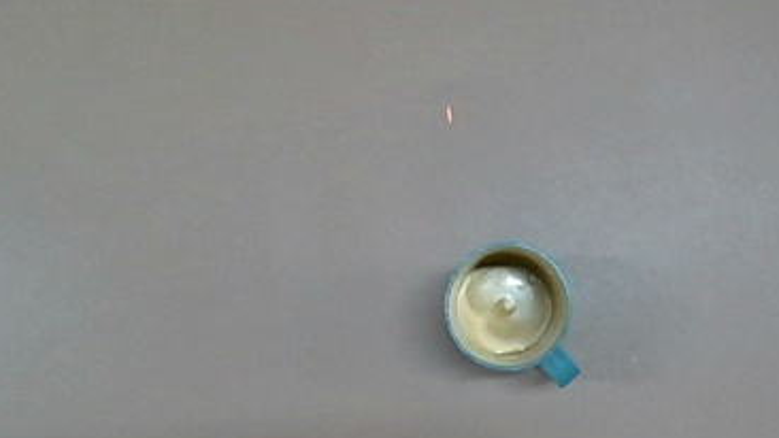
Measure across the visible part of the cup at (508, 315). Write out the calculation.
Real size ≈ 8.9 cm
Edges: (445, 323), (568, 309)
Size in the image = sqrt((568 - 445)^2 + (323 - 309)^2) = 124 px
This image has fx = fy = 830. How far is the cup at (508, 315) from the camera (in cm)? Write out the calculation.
Distance = focal length * real size / size in the image = 830 * 8.9 / 124 = 59.6 cm
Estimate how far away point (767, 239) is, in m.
0.625
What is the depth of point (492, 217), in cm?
62.5
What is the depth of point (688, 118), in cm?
62.3
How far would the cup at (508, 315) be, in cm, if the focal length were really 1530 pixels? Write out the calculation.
Distance = focal length * real size / size in the image = 1530 * 8.9 / 124 = 109.8 cm
